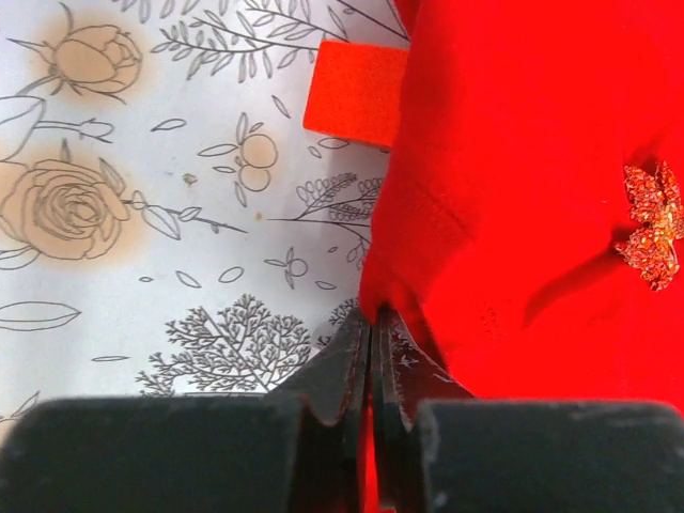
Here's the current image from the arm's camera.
Operator: Is pixel (20, 406) nearer to the camera than pixel (566, 370), or the other way round?
Robot: pixel (20, 406)
Operator: How far do you reckon pixel (646, 97) is from pixel (111, 130)? Use cm. Leave out the unit.
Robot: 17.5
Operator: Estimate depth: pixel (111, 130). Use cm. Leave out the unit.
Robot: 12.5
Operator: From this vantage point, how far off is pixel (646, 97)? Use cm. Leave out the unit.
Robot: 15.7
